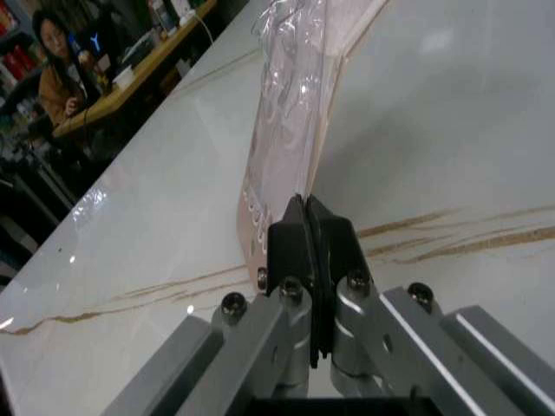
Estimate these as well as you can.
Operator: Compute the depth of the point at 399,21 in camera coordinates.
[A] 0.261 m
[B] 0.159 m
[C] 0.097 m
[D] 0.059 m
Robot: A
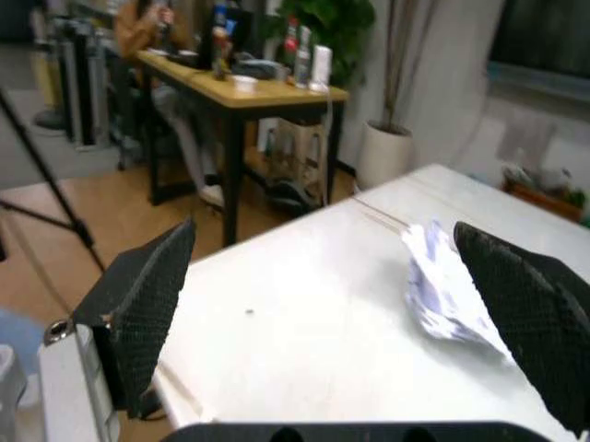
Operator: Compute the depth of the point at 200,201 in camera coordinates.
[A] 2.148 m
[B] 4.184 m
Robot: A
